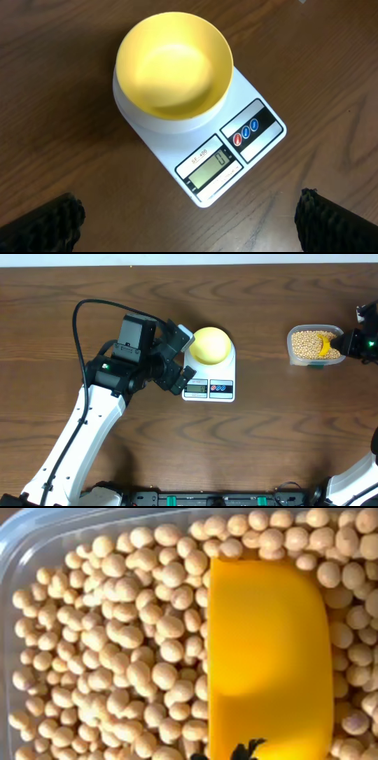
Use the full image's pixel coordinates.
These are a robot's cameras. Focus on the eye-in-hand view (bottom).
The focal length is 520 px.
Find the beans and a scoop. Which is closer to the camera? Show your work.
Beans: at (101, 687), depth ≈ 16.5 cm
Scoop: at (265, 661), depth ≈ 12.8 cm
Compare the depths: 12.8 < 16.5
Closer to the camera: scoop
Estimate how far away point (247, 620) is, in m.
0.130
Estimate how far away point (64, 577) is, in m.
0.172
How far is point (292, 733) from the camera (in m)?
0.126
